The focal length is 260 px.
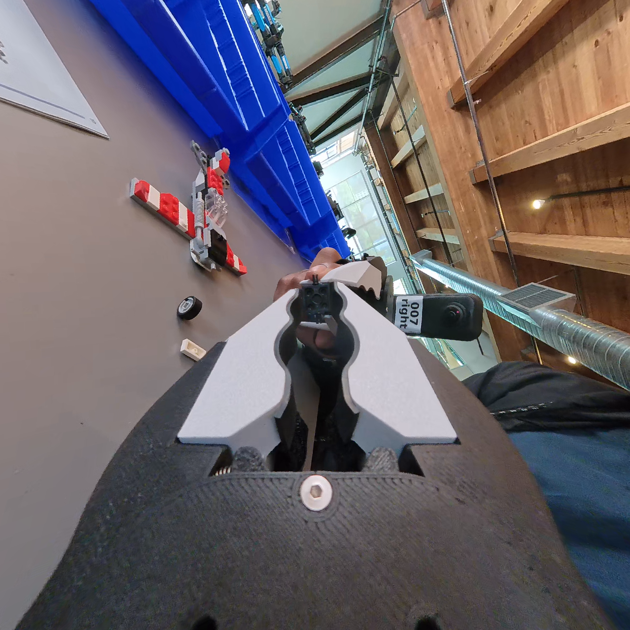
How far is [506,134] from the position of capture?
3640 mm

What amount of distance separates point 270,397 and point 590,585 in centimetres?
29.7

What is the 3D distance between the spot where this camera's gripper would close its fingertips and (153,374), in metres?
0.095

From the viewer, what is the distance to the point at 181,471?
0.058 metres

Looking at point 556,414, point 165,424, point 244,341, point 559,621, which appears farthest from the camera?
point 556,414

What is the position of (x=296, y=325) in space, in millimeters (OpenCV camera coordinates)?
(-9, 5, 127)

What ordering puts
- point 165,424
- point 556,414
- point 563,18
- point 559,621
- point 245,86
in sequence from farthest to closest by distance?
point 563,18, point 245,86, point 556,414, point 165,424, point 559,621

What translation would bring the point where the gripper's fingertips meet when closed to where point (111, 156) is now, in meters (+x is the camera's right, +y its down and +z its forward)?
(-0.128, -0.084, 0.014)

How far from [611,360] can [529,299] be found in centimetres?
113.0

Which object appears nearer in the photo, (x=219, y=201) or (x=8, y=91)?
(x=8, y=91)

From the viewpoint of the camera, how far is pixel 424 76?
4.017m

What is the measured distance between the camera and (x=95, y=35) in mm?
203

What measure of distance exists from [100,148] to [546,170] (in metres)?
4.643

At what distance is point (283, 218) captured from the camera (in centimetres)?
48.6

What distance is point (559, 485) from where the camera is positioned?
24.3 centimetres

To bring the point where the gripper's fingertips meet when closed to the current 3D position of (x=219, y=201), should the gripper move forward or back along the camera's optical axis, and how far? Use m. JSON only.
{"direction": "forward", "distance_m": 0.068}

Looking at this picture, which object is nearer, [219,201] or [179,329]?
[179,329]

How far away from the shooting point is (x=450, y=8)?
143.46 inches

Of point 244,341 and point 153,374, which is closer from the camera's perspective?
point 244,341

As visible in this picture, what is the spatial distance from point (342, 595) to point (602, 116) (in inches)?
142.17

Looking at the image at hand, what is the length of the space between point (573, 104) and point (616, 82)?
0.430 m

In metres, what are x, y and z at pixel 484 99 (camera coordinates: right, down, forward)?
(2.418, -3.072, 3.763)

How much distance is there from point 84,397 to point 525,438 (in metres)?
0.391

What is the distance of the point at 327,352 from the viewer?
0.240m

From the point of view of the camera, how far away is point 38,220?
110 mm

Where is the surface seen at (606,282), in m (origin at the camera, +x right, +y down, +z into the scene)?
(3.394, -0.376, 3.074)

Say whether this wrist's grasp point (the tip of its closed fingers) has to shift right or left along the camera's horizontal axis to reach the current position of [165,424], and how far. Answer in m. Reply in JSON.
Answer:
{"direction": "left", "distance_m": 0.038}
